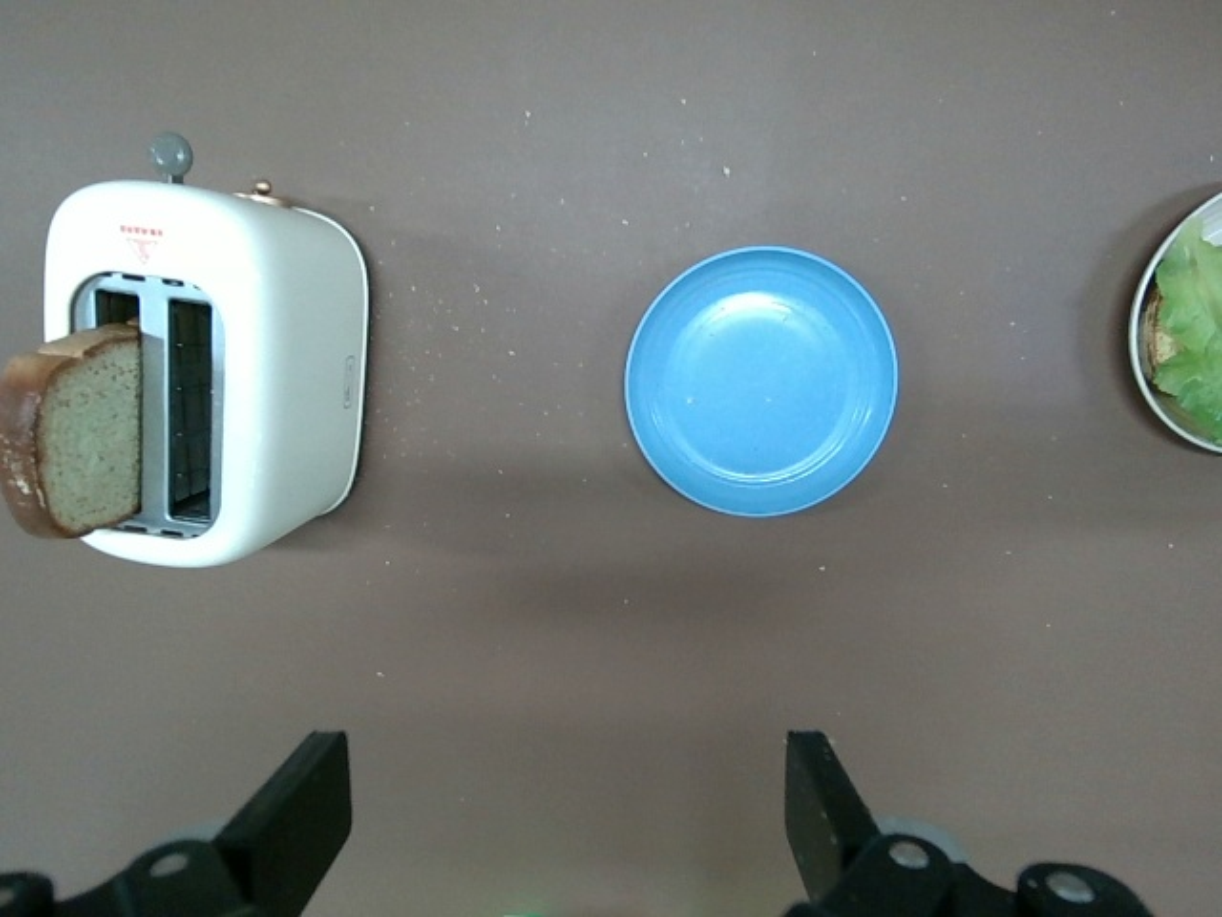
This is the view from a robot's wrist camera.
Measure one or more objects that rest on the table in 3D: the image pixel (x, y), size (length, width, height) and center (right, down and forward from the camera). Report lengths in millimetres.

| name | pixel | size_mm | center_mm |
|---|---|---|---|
| blue plate | [762, 381] | [195, 193, 21] | [111, -55, 556] |

